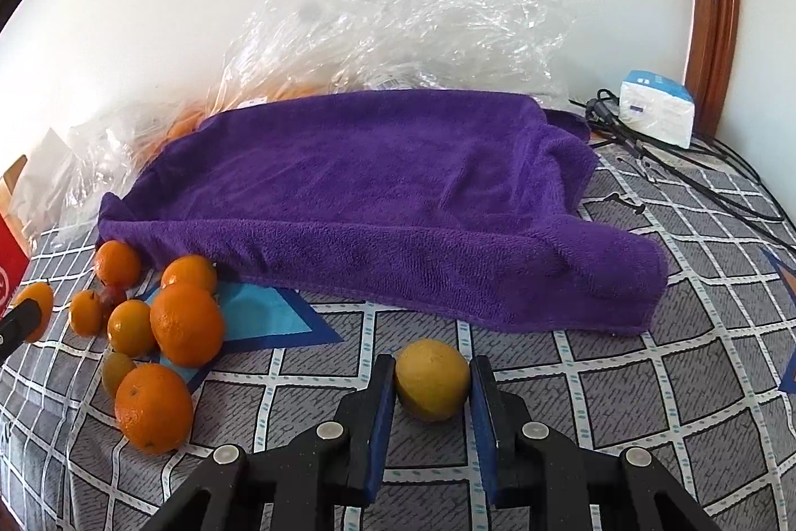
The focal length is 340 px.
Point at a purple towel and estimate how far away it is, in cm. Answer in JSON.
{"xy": [391, 199], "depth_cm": 21.1}
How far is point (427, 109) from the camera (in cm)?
28.1
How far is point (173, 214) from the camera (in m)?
0.226
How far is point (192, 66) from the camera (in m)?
0.353
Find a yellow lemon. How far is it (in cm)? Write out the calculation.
Pixel: (432, 378)
Opposite edges: (395, 380), (469, 380)
Span in pixels = 469 − 395 = 74 px
True span ≈ 2.3 cm
Depth = focal length × true span ÷ span in pixels = 340 × 2.3 ÷ 74 = 10.6 cm
